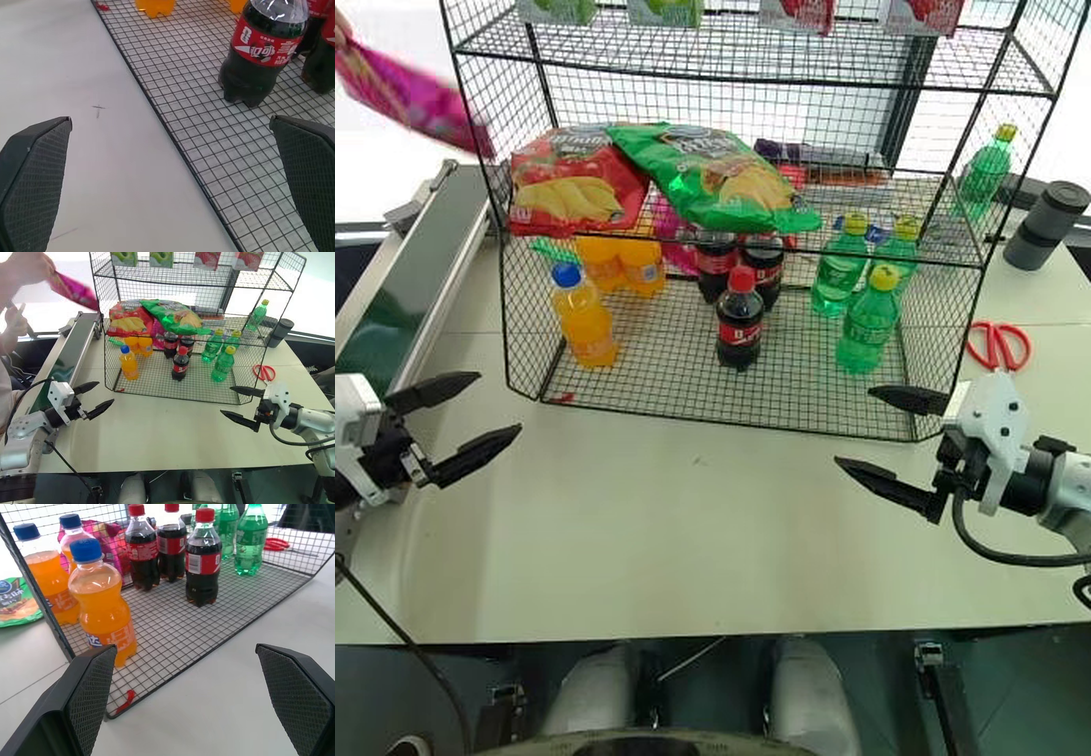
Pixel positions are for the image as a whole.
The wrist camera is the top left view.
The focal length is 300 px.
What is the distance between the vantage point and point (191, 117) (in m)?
0.322

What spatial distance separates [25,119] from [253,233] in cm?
23.3

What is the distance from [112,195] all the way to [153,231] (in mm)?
44

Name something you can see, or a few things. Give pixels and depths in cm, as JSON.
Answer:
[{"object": "cola bottle", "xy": [264, 39], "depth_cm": 27.9}]

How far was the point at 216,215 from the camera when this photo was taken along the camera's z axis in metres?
0.256

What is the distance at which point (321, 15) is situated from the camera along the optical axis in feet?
1.194

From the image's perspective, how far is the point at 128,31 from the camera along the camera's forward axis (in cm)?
40.2

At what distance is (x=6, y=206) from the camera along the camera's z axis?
0.057 meters

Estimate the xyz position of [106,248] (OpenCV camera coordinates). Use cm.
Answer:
(-4.6, 9.2, 22.4)

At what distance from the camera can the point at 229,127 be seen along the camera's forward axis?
0.323m

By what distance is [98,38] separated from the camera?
1.254 ft

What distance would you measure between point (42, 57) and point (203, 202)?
0.812ft

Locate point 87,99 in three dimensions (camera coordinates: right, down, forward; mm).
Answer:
(-86, -29, 311)

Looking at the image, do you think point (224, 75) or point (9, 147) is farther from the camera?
point (224, 75)

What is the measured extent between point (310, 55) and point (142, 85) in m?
0.212

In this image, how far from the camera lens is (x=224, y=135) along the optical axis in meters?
0.315

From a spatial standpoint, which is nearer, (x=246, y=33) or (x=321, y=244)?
(x=321, y=244)

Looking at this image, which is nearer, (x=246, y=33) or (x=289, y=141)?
(x=289, y=141)
